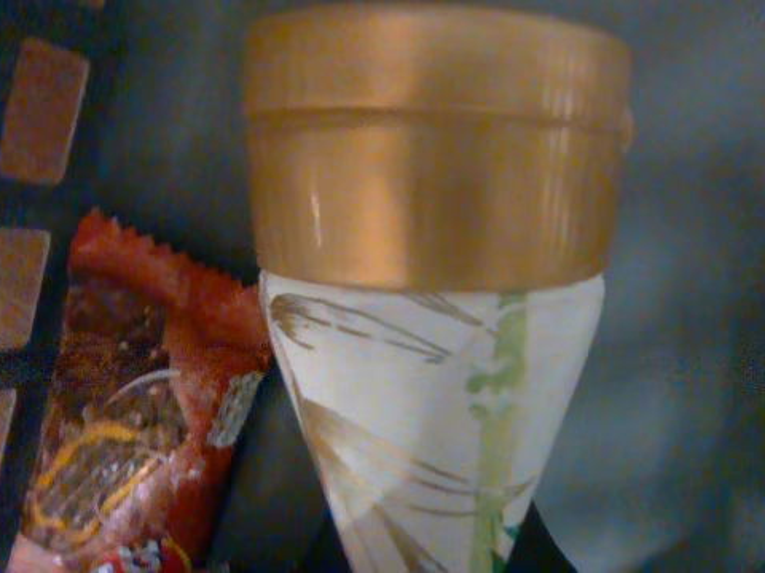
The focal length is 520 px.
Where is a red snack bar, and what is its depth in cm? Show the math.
Pixel: (164, 358)
Endpoints: (51, 390), (239, 426)
Apparent size = sqrt((239 - 51)**2 + (426 - 390)**2) = 191 px
True size ~ 4.2 cm
Distance from the camera = focal length * true size / apparent size = 520 * 4.2 / 191 = 11.4 cm
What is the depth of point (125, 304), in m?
0.114
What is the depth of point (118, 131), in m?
0.117
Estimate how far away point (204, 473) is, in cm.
12.0
